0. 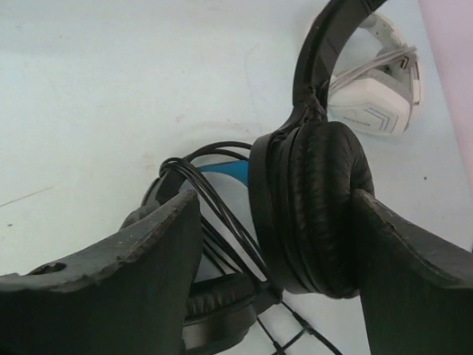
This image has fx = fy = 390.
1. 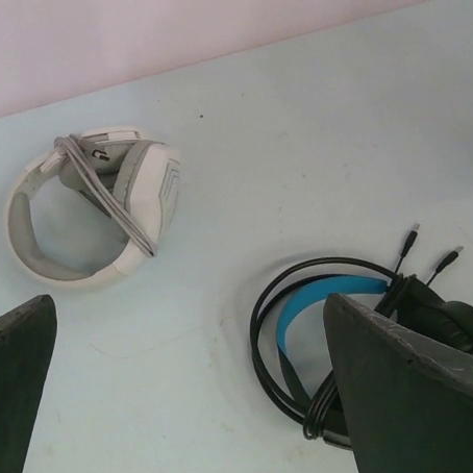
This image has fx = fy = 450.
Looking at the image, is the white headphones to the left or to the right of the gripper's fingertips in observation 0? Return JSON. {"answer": "right"}
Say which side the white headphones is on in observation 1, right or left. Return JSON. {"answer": "left"}
